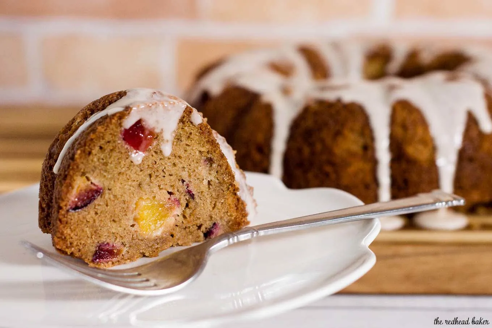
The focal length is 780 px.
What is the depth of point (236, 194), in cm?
33.7
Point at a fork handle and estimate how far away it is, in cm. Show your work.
Position in the image: (346, 215)
Edges: (216, 239), (460, 197)
Span in the image = √((460 − 216)² + (239 − 197)²) = 248 px
True span ≈ 10.3 cm
Distance from the camera = focal length × true span ÷ span in the image = 780 × 10.3 ÷ 248 = 32.4 cm
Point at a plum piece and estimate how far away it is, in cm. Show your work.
Position in the image: (84, 195)
Edges: (68, 209), (96, 184)
Span in the image = √((96 − 68)² + (209 − 184)²) = 38 px
True span ≈ 1.5 cm
Distance from the camera = focal length × true span ÷ span in the image = 780 × 1.5 ÷ 38 = 30.8 cm
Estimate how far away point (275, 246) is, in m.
0.32
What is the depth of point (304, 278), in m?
0.29
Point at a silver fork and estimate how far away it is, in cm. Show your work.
Position in the image: (197, 255)
Edges: (39, 255), (459, 197)
Span in the image = √((459 − 39)² + (255 − 197)²) = 424 px
True span ≈ 16.5 cm
Distance from the camera = focal length × true span ÷ span in the image = 780 × 16.5 ÷ 424 = 30.4 cm
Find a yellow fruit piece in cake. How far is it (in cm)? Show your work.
Position in the image: (156, 214)
Edges: (135, 221), (179, 207)
Span in the image = √((179 − 135)² + (221 − 207)²) = 46 px
True span ≈ 2.0 cm
Distance from the camera = focal length × true span ÷ span in the image = 780 × 2.0 ÷ 46 = 33.9 cm
